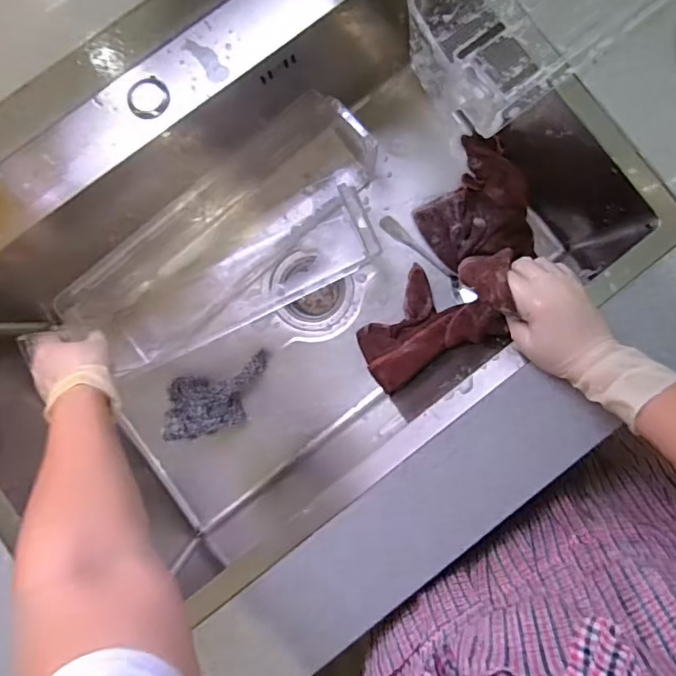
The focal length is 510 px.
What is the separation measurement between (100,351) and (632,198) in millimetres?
558

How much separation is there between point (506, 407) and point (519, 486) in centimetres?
7.1

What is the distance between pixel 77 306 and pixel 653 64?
0.67m

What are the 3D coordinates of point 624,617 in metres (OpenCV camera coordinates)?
(0.185, 0.176, 0.329)

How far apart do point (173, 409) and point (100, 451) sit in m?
0.23

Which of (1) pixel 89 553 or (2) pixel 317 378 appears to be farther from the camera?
(2) pixel 317 378

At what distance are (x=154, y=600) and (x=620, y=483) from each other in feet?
1.41

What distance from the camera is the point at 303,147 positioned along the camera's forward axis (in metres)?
0.66

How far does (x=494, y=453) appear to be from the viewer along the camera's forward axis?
0.47 m

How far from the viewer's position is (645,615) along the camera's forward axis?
319 mm

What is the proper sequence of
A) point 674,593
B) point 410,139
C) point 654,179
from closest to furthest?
point 674,593 < point 654,179 < point 410,139

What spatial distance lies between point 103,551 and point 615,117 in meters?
0.54

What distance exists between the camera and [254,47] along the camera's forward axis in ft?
1.55

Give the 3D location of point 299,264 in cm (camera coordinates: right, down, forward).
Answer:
(-4.6, -10.3, 68.6)

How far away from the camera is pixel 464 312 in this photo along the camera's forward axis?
23.08 inches

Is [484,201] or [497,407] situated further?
[484,201]

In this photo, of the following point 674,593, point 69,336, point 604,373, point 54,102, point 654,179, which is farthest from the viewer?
point 69,336

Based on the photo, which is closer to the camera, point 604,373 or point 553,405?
point 604,373

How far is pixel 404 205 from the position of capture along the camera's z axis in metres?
0.67

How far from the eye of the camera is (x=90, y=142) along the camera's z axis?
1.612 ft

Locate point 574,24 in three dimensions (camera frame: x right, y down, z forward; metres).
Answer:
(0.229, -0.302, 0.436)

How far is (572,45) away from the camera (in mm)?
436

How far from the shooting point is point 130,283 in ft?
2.19
